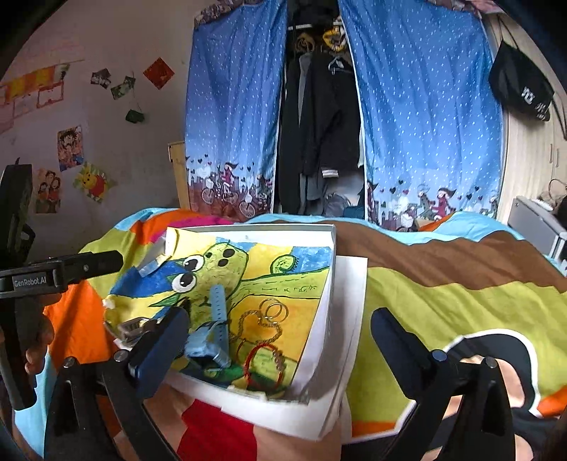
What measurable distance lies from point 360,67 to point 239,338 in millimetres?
958

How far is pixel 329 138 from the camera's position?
0.87 m

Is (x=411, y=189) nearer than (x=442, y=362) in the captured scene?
No

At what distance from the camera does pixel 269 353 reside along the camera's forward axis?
22.7cm

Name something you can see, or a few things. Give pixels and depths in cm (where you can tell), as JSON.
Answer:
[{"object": "gold chain", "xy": [259, 323]}, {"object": "blue watch", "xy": [216, 326], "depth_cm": 23.2}, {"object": "red bracelet", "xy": [262, 365]}, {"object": "white sheet", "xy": [351, 284], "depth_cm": 27.9}, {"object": "colourful bedspread", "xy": [443, 294], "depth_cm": 24.1}]

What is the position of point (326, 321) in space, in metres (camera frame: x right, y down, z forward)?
(0.048, 0.077, 0.213)

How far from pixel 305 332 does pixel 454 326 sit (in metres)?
0.20

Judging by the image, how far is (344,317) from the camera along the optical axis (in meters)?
0.25

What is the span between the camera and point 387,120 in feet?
2.22

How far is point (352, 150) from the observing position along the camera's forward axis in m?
0.91

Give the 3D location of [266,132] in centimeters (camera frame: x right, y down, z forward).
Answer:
(-6.1, -51.8, 88.8)

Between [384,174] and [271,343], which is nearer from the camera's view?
[271,343]

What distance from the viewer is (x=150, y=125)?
1.71 metres

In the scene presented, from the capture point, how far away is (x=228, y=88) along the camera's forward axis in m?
0.87

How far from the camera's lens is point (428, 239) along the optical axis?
1.222 ft

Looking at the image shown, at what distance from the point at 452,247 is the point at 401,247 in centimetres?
12.3

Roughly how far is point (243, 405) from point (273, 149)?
3.205 ft
